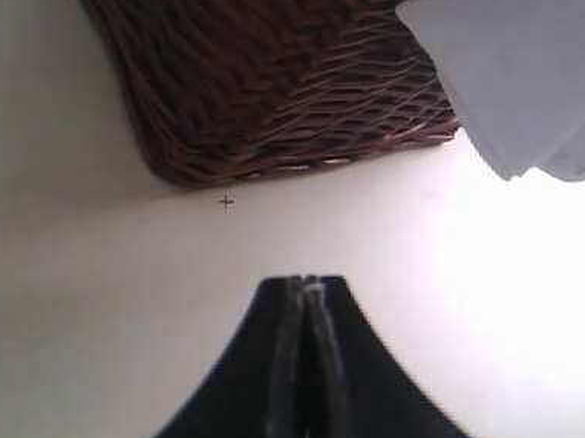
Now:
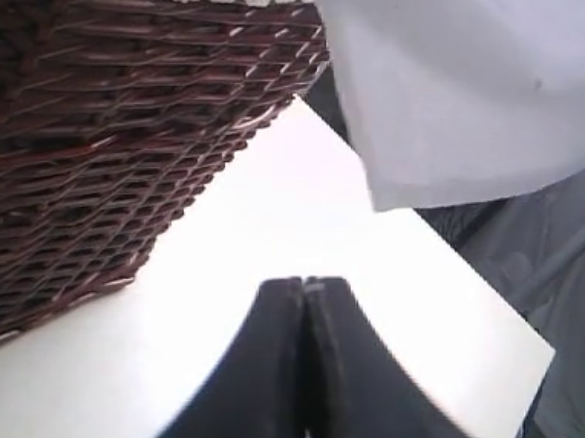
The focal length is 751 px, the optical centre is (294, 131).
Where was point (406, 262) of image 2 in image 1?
out of view
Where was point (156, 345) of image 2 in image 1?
[466, 206]
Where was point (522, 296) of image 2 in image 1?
out of view
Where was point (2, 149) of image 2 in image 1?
out of view
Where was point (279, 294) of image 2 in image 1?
on the gripper
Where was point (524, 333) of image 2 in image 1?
out of view
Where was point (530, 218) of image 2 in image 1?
out of view
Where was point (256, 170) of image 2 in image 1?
out of view
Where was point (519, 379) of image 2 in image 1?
out of view
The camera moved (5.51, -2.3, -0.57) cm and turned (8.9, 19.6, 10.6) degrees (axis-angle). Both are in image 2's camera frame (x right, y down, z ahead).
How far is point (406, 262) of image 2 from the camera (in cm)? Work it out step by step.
In image 1: out of view, so can't triangulate
Estimated depth ~ 90.6 cm
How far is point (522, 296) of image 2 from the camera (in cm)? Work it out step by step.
In image 1: out of view, so can't triangulate
Estimated depth ~ 230.1 cm
